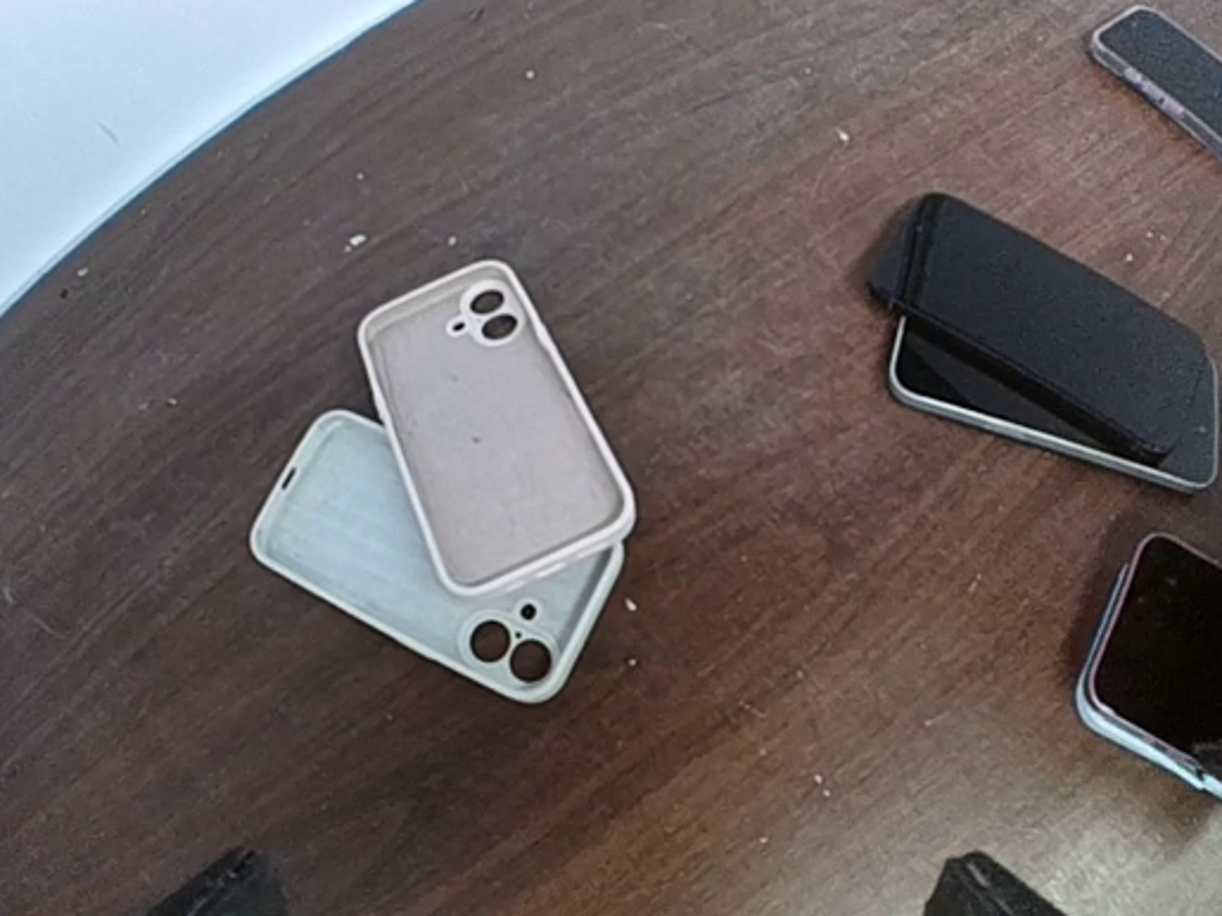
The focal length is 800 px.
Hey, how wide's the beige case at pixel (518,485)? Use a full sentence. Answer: To grasp the beige case at pixel (518,485), the gripper must open about 76mm.
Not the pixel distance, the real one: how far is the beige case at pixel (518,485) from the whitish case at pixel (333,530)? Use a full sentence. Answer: The distance from the beige case at pixel (518,485) to the whitish case at pixel (333,530) is 86mm.
